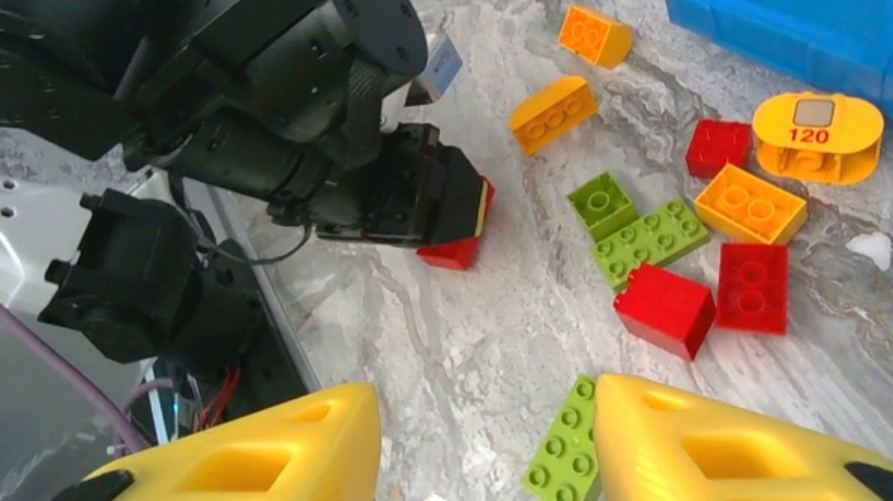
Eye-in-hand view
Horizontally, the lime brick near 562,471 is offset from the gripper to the right.
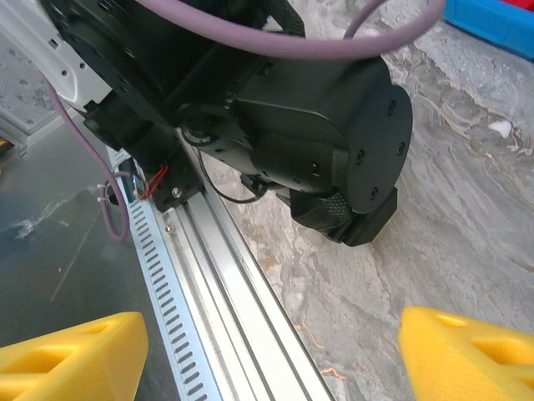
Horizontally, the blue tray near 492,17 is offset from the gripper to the right.
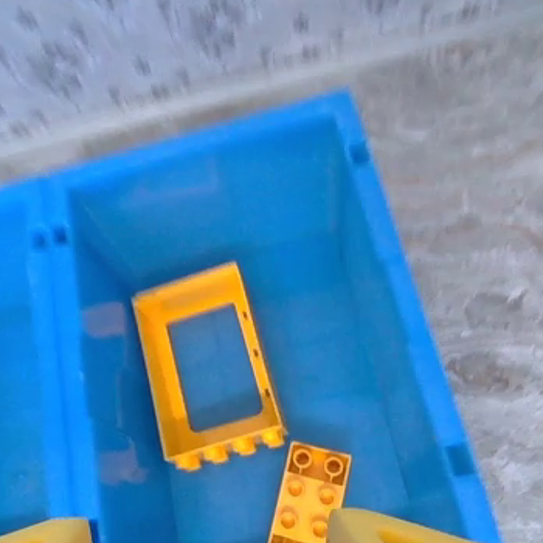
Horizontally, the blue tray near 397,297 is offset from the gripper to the right.
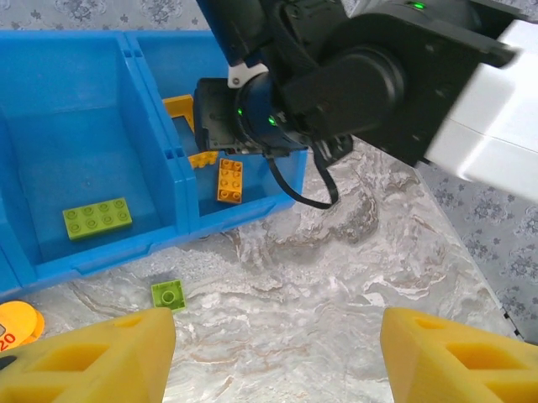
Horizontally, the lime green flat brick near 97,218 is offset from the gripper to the left.
